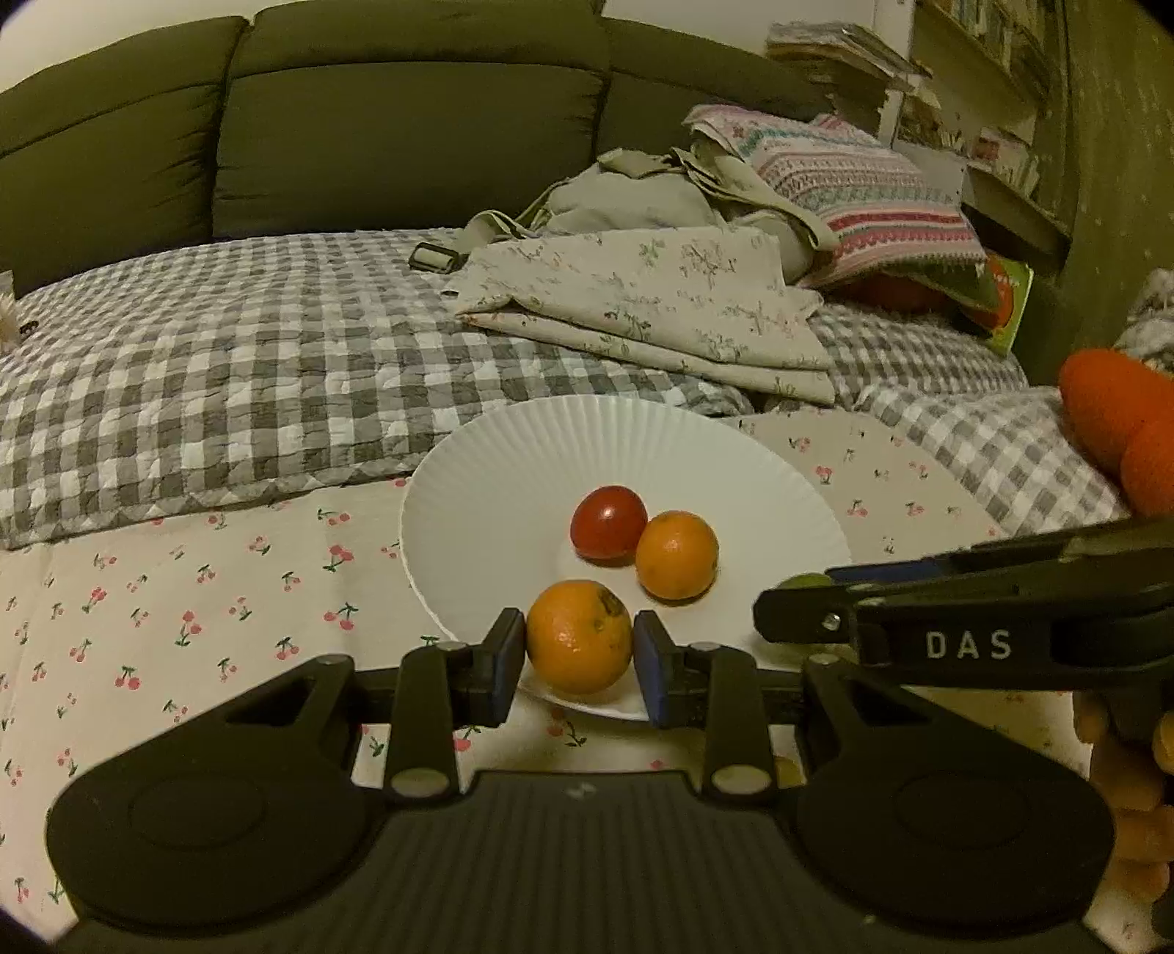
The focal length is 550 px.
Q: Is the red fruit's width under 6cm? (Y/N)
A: Y.
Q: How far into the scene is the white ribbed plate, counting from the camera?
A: 28.4cm.
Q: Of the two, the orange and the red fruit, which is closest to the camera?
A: The orange.
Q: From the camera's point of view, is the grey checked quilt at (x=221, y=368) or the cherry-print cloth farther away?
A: The grey checked quilt.
